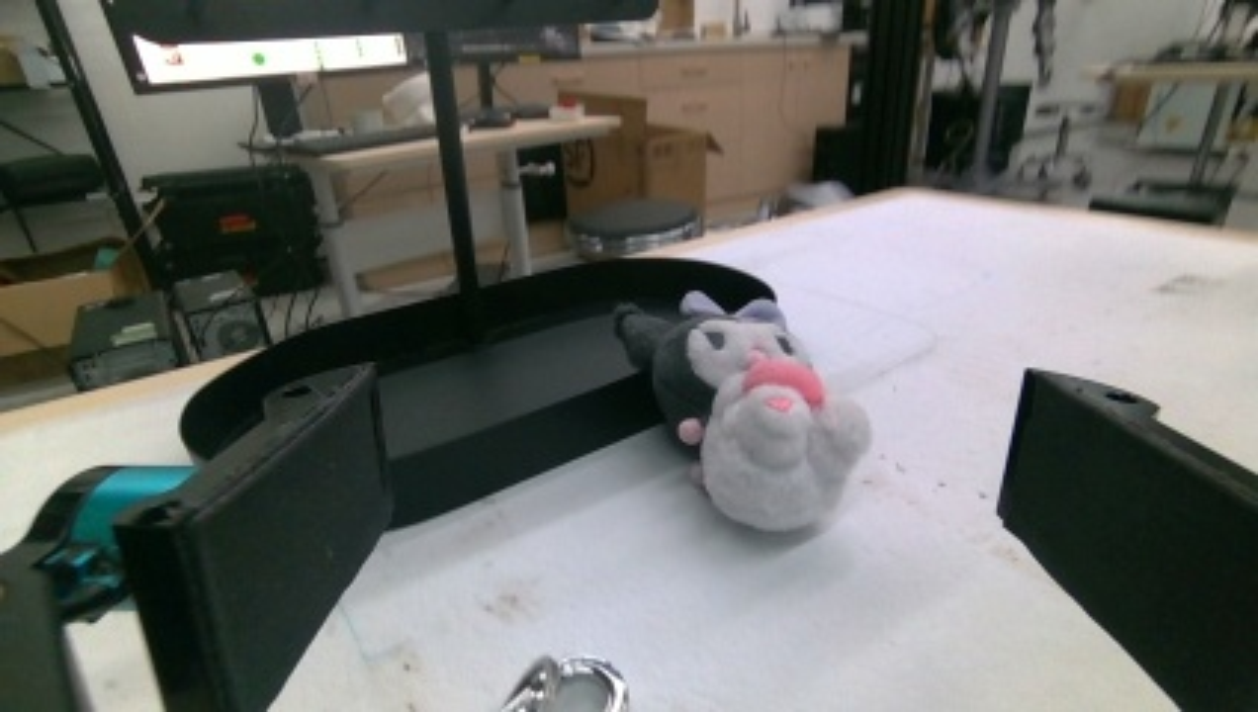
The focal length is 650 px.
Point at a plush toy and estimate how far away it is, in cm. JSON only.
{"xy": [775, 431], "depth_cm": 19.7}
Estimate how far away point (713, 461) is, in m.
0.21
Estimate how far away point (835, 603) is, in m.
0.20
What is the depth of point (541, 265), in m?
2.59
